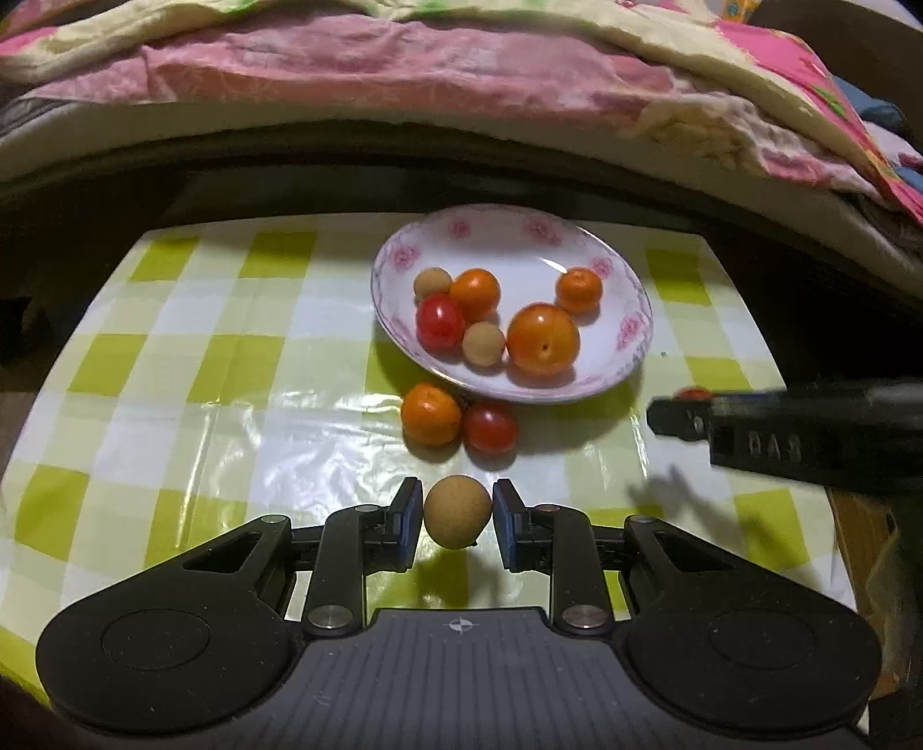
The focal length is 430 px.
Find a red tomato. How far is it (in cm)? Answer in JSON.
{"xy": [440, 318], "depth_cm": 24.8}
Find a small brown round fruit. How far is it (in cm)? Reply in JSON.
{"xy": [456, 509], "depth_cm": 14.1}
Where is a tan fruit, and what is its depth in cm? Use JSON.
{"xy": [431, 280], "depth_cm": 27.0}
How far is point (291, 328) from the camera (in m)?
0.270
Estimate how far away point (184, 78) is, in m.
0.220
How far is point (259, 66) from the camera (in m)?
0.231
